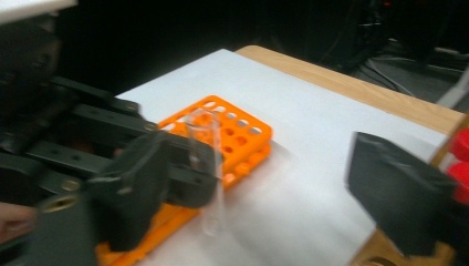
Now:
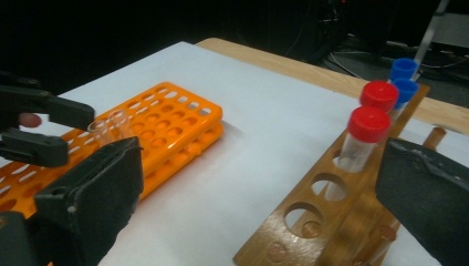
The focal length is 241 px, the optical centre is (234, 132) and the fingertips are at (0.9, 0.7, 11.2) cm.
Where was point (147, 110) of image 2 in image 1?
[196, 124]
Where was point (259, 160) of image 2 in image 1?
[308, 185]
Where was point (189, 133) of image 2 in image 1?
[240, 153]
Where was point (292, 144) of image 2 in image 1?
[343, 170]
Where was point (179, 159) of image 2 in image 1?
[227, 178]
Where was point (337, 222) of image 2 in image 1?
out of view
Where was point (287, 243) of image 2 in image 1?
out of view
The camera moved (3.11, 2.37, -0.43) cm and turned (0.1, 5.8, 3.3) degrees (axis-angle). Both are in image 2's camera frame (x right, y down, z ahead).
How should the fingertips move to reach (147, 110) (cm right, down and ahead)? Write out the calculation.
Match in image 1: (196, 124)
Lens distortion: small
Without the rotation = (196, 124) rotated by (-0.1, -5.8, -3.3) degrees = (170, 127)
Disparity in x = 170 - 147 = 23 px
Pixels from centre = 170 - 234 = -64 px
Depth = (focal length * move right - pixels from centre * move ahead) / disparity = (241 * 3.11 - (-64) * (-0.43)) / 23 = (749.51 - 27.52) / 23 = 721.99 / 23 = 31.4 cm
Right of the camera = (x - centre x) * depth / focal length = (147 - 234) * 31.4 / 241 = -11.3 cm
Down from the camera = (y - centre y) * depth / focal length = (110 - 132) * 31.4 / 241 = -2.9 cm
Offset = (right, down, depth) - fingertips = (-11.3, -2.9, 31.4) - (0.9, 0.7, 11.2) = (-12.2, -3.6, 20.2) cm
Is that point where the fingertips would close? no
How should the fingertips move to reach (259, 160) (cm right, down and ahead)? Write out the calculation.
Match in image 1: (308, 185)
Lens distortion: small
Without the rotation = (308, 185) rotated by (-0.1, -5.8, -3.3) degrees = (285, 181)
Disparity in x = 285 - 259 = 26 px
Pixels from centre = 285 - 234 = 51 px
Depth = (focal length * move right - pixels from centre * move ahead) / disparity = (241 * 3.11 - 51 * (-0.43)) / 26 = (749.51 - (-21.93)) / 26 = 771.44 / 26 = 29.7 cm
Right of the camera = (x - centre x) * depth / focal length = (259 - 234) * 29.7 / 241 = 3.1 cm
Down from the camera = (y - centre y) * depth / focal length = (160 - 132) * 29.7 / 241 = 3.5 cm
Offset = (right, down, depth) - fingertips = (3.1, 3.5, 29.7) - (0.9, 0.7, 11.2) = (2.2, 2.8, 18.5) cm
Is that point where the fingertips would close? no
